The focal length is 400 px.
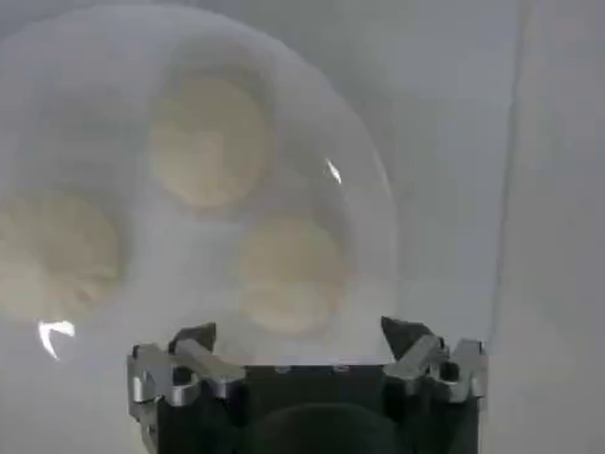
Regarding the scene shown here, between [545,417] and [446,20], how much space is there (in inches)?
14.52

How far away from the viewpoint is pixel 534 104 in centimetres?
37.1

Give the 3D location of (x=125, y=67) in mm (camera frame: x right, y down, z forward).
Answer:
(-112, -100, 247)

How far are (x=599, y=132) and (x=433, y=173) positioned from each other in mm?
197

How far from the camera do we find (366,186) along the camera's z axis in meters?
0.31

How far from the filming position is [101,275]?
24.8 cm

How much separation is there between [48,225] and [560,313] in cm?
43.5

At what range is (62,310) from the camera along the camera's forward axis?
0.24 m

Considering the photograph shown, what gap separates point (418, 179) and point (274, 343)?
0.568 ft

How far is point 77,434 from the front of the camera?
24.5 centimetres

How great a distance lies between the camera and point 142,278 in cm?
25.7

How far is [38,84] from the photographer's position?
0.23 m

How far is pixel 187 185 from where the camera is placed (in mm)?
265

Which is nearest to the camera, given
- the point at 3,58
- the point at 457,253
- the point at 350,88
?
the point at 3,58

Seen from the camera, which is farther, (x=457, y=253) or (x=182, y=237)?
(x=457, y=253)

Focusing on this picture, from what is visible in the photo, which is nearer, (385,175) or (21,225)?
(21,225)

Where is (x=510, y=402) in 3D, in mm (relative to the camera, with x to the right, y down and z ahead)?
(189, 160, 369)

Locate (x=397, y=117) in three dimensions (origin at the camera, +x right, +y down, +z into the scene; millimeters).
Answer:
(75, -86, 323)

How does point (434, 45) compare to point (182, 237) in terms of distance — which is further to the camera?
point (434, 45)

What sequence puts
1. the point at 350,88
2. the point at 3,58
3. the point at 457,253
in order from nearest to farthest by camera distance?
the point at 3,58 → the point at 350,88 → the point at 457,253

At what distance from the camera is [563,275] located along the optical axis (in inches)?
15.33

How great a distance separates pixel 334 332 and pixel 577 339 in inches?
10.22

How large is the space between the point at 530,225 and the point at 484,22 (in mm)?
181
